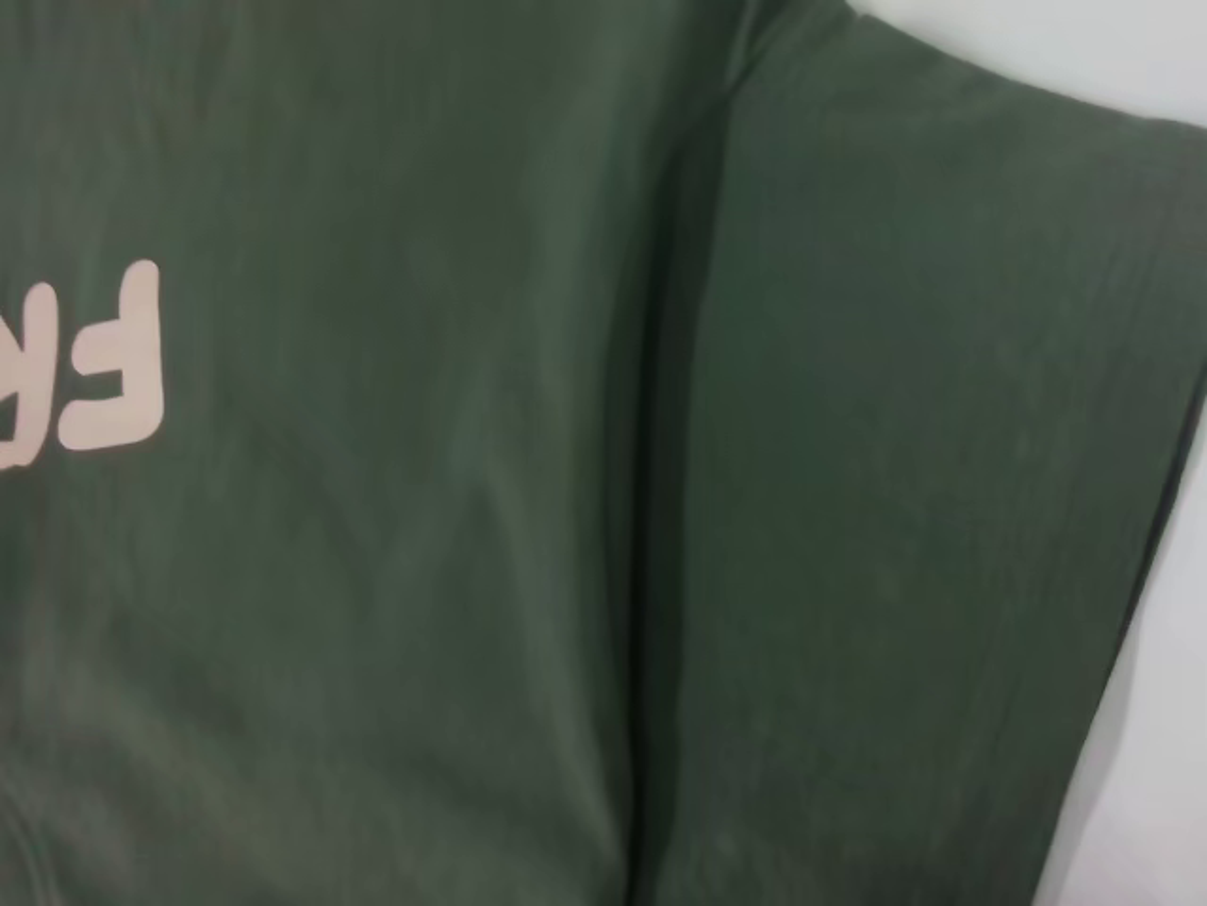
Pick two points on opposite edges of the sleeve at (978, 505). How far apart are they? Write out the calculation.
True size ≈ 8.8 cm
Edge pixels: (684, 440), (1153, 545)
Apparent size = sqrt((1153 - 684)^2 + (545 - 440)^2) = 481 px
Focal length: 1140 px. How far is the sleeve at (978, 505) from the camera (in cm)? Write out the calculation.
Depth = focal length * true size / apparent size = 1140 * 8.8 / 481 = 20.9 cm
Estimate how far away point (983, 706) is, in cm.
20.3
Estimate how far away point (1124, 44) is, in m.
0.214
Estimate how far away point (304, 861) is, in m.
0.250
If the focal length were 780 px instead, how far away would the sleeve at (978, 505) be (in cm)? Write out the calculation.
Depth = focal length * true size / apparent size = 780 * 8.8 / 481 = 14.3 cm
